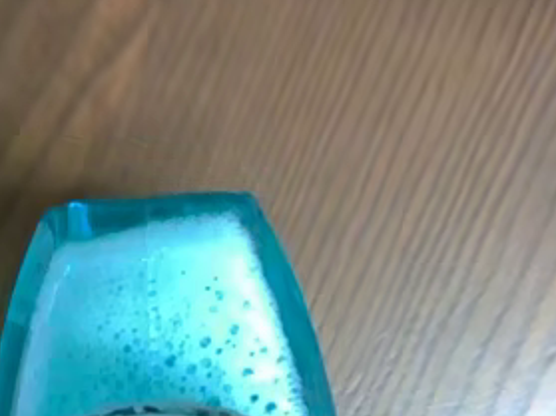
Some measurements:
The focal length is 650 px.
- How much distance separates the camera from point (16, 2)? Give it in inches. Round it.
= 9
- Point (527, 313) and point (385, 215): distance? Give it in inches. Round it.
= 2
- Point (365, 38) is how far from point (537, 301)? Give it in inches. Round it.
= 4
- Tell me how far into the scene point (527, 313) sits, measured from the camera. Give it in inches. Round it.
= 9
